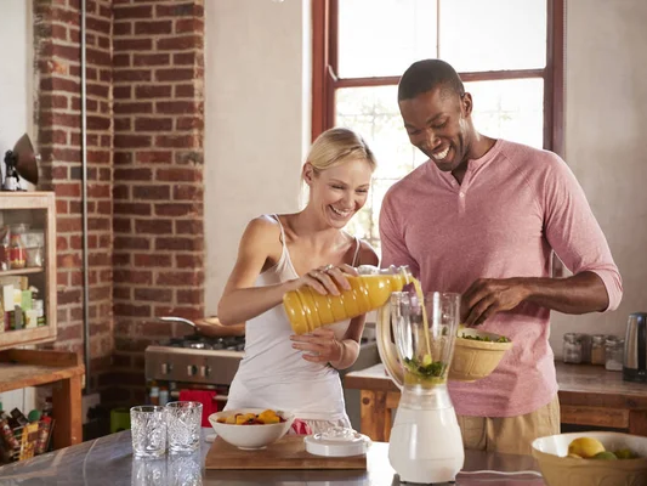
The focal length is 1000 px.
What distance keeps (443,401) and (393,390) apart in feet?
5.80

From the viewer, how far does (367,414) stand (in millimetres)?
3684

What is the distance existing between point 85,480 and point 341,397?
0.80 meters

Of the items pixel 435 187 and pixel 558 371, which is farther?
pixel 558 371

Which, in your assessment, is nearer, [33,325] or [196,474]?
[196,474]

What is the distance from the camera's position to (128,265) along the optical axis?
4.88 m

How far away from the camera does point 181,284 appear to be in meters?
4.78

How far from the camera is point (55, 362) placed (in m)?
4.01

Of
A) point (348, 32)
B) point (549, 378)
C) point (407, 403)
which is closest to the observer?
point (407, 403)

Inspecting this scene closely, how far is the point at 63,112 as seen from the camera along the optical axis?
14.8ft

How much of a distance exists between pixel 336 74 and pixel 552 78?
3.32 feet

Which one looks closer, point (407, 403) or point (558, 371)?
point (407, 403)

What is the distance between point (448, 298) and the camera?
187 centimetres

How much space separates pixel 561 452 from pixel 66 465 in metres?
1.03

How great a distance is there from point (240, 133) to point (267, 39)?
1.48ft

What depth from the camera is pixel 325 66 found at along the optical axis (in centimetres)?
466

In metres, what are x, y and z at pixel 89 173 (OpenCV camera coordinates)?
(-1.10, -0.33, 4.71)

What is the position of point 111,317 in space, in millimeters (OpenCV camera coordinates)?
(-1041, 366, 4900)

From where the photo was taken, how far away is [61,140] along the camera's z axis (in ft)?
14.7

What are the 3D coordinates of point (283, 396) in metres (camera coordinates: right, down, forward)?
(-0.10, 0.39, 2.53)

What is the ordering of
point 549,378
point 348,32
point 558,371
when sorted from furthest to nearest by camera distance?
point 348,32, point 558,371, point 549,378

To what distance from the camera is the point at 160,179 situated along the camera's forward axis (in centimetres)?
480

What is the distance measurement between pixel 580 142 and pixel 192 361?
6.02 feet
